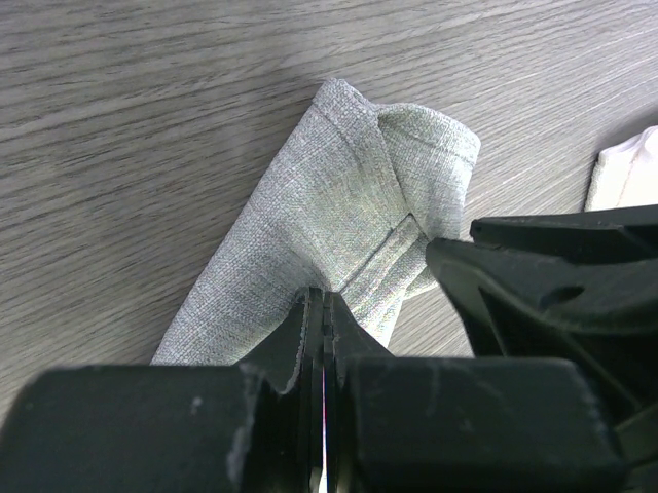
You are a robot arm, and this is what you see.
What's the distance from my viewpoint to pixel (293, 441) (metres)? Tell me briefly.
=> The z-distance from the camera to pixel (293, 441) is 0.056 m.
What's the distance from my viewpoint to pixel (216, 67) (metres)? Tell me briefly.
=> The z-distance from the camera to pixel (216, 67) is 0.112 m.
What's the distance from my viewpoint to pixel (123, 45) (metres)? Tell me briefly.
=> The z-distance from the camera to pixel (123, 45) is 0.097 m.
